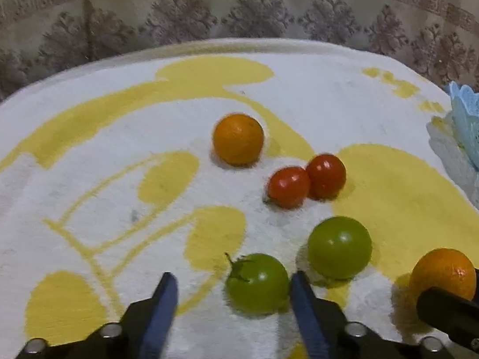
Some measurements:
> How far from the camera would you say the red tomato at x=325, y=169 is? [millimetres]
166 mm
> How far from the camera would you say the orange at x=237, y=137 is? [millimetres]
183 mm
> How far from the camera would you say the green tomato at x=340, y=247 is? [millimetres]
123 mm
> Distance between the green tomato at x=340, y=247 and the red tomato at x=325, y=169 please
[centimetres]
6.2 cm
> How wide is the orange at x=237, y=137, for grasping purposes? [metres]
0.037 m
